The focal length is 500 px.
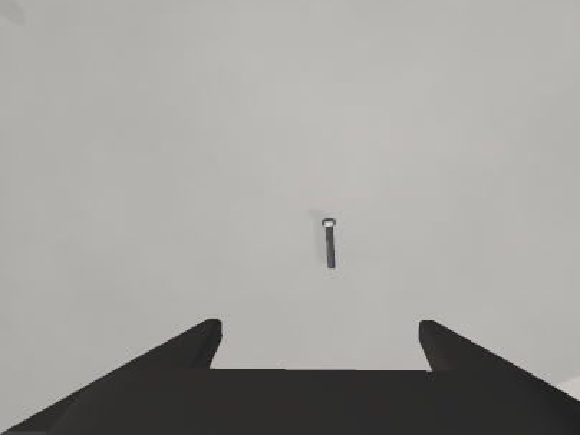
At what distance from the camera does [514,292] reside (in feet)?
0.814

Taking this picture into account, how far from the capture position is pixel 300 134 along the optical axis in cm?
23.9

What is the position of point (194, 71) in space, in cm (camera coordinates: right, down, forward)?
(-4.5, -6.9, 23.6)

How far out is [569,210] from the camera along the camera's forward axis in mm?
236

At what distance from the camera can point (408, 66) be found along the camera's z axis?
0.745ft

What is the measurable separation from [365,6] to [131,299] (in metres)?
0.188

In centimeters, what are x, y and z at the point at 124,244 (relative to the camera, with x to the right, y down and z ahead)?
(-8.6, 1.4, 26.0)

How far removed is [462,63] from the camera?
22.5 cm

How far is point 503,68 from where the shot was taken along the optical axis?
0.734 ft

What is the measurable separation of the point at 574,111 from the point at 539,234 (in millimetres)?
60

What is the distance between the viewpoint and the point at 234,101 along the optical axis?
0.238 meters

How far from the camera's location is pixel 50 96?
245mm

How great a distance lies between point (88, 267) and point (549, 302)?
0.240 metres

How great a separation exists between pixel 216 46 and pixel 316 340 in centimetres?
15.7
